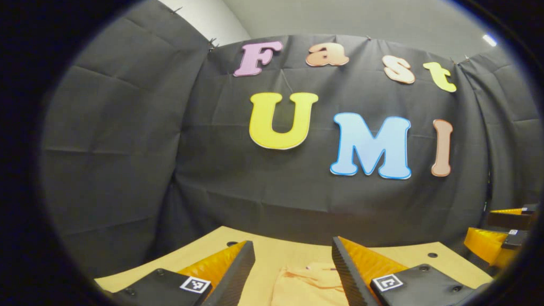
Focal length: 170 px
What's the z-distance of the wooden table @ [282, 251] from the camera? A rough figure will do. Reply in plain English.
599 millimetres.

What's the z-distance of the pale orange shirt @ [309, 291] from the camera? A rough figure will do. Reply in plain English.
322 millimetres.

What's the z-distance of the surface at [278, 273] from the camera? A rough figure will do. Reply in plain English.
436 millimetres.

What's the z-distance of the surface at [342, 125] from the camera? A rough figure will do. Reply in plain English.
734 millimetres.

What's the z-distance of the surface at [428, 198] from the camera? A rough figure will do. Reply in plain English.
531 millimetres.

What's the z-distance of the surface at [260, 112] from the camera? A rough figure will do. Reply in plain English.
887 millimetres.

